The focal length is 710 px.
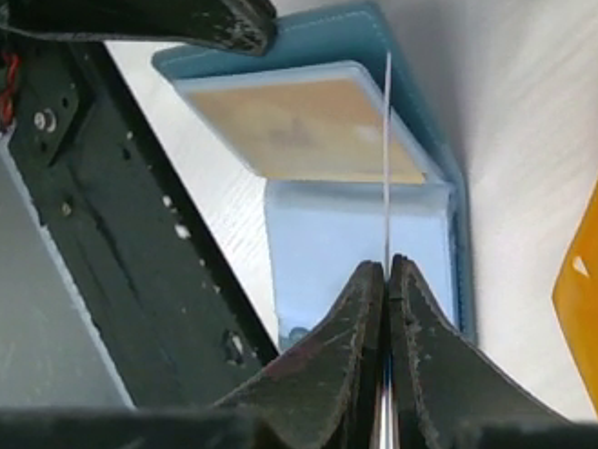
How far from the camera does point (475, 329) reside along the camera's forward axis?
0.861ft

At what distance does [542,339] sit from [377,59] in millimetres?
112

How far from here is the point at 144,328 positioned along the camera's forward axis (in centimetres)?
41.8

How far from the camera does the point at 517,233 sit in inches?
9.49

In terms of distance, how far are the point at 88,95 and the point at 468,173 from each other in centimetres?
24.8

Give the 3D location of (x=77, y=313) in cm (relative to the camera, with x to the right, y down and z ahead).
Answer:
(-13.6, 5.4, 47.2)

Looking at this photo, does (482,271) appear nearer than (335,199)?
Yes

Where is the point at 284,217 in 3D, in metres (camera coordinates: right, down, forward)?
(-0.005, -0.003, 0.311)

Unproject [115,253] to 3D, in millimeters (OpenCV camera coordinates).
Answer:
(-102, 16, 426)

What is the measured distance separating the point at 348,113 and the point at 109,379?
0.290 metres

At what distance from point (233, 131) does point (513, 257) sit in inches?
4.64

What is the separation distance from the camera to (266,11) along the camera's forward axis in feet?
0.767

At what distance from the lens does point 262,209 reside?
0.337 m

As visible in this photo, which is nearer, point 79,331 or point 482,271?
point 482,271

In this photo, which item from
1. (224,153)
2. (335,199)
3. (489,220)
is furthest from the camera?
(224,153)

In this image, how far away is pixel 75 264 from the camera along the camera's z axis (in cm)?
45.6

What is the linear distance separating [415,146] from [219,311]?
170mm

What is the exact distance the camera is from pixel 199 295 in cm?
38.0

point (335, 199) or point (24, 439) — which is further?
point (335, 199)

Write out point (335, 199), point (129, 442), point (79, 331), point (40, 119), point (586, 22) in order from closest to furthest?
point (129, 442) → point (586, 22) → point (335, 199) → point (40, 119) → point (79, 331)

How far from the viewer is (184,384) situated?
1.318 feet

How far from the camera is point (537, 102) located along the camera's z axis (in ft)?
0.741

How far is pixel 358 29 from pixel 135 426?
198 mm
